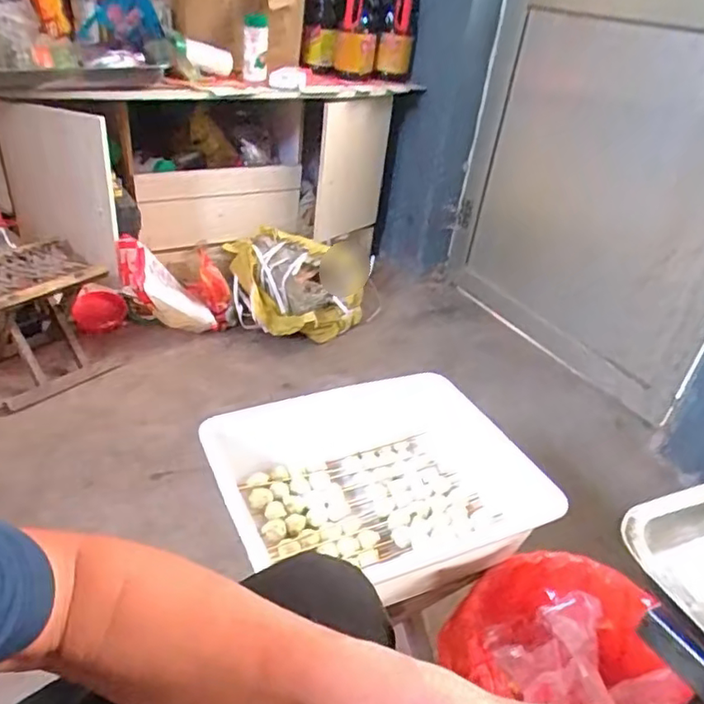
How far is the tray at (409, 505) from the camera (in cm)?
70.4
